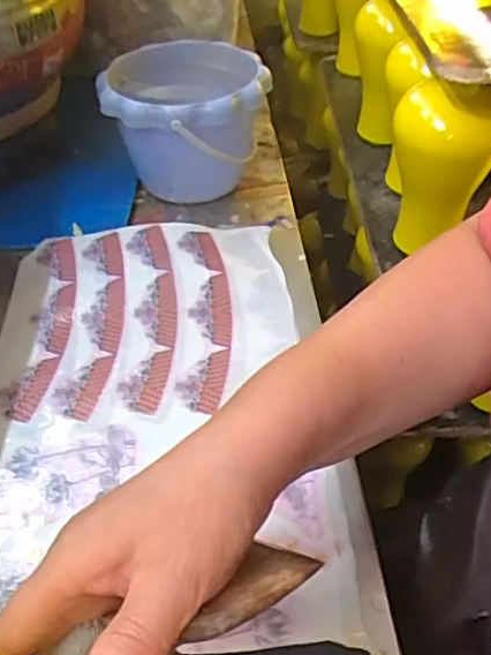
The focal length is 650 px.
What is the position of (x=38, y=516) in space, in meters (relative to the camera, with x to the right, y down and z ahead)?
(-0.128, 0.116, 0.402)

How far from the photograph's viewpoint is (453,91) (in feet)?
1.911

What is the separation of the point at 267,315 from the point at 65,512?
8.85 inches

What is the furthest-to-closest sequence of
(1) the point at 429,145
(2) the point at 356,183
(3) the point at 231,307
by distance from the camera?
(2) the point at 356,183 > (1) the point at 429,145 > (3) the point at 231,307

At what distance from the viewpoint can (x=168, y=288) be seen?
0.553 m

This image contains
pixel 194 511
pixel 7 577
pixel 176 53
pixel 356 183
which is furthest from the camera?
pixel 356 183

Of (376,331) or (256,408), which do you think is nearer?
(256,408)

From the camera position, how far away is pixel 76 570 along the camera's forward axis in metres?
0.243

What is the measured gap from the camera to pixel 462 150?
1.989 feet

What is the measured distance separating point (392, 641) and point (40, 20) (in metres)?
0.538

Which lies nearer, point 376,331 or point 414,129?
point 376,331

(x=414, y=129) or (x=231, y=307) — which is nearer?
(x=231, y=307)

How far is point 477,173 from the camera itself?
24.71 inches

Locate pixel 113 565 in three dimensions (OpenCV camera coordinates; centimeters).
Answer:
(-5.0, 9.0, 24.5)

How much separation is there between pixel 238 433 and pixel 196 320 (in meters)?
0.272

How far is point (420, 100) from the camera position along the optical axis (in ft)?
2.034

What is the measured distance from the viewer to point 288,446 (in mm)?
276

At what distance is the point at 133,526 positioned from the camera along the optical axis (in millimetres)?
242

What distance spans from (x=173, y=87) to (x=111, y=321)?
304 mm

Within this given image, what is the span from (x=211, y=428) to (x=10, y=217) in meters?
0.451

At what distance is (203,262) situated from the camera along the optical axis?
1.901 ft

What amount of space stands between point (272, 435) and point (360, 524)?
16.1cm

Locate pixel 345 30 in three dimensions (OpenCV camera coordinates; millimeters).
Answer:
(173, -516, 1122)
